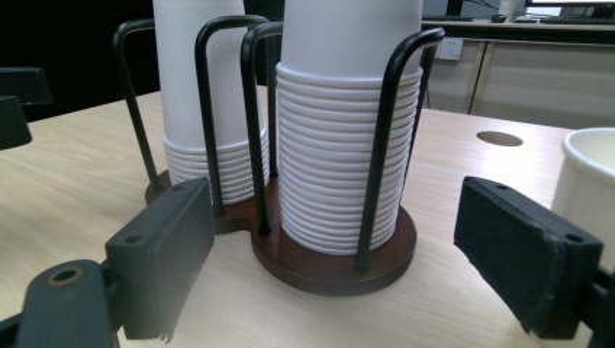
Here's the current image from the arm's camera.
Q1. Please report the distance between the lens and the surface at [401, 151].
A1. about 16.4 centimeters

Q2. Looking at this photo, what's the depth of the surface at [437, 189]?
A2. about 26.9 centimeters

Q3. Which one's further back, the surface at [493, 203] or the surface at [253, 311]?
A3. the surface at [253, 311]

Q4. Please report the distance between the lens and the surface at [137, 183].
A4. about 27.4 centimeters

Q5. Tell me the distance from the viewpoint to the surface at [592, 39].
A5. about 89.7 centimeters

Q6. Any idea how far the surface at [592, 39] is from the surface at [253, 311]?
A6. about 120.7 centimeters

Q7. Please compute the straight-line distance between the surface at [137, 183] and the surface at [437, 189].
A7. about 26.0 centimeters

